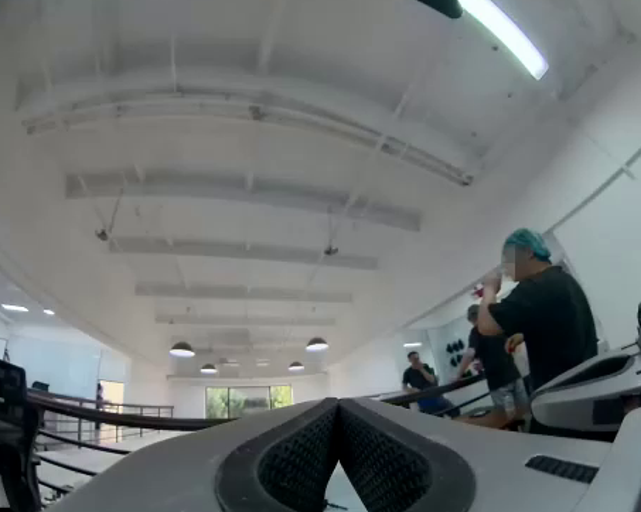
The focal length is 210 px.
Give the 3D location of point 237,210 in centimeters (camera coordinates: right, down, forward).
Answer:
(-124.1, -70.7, 313.8)

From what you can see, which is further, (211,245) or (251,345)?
(251,345)

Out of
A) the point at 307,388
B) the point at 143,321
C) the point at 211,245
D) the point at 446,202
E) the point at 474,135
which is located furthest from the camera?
the point at 307,388

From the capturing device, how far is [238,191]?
2836mm

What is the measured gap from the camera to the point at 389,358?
4.33 m

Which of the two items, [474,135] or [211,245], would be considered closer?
[474,135]

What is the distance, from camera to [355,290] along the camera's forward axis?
17.248 ft

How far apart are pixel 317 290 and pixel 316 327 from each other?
164.1 centimetres

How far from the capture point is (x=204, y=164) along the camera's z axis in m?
2.48

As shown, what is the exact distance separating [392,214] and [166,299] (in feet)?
16.29

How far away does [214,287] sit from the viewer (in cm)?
446.3

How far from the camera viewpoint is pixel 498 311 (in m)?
0.68

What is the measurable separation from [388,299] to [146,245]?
15.627ft

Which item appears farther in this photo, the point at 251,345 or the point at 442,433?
the point at 251,345

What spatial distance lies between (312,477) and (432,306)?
12.122ft

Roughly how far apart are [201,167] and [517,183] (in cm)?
381.6

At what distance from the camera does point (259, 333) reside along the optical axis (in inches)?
231.51

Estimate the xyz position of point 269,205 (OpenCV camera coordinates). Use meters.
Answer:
(-0.692, -0.694, 2.920)

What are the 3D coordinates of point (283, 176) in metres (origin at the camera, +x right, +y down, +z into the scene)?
(-0.483, -1.058, 2.794)

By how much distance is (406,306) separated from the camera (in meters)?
3.78

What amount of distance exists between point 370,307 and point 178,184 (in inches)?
176.87

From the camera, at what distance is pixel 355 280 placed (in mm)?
4884

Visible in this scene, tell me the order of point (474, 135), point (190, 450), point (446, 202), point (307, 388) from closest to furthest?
1. point (190, 450)
2. point (474, 135)
3. point (446, 202)
4. point (307, 388)
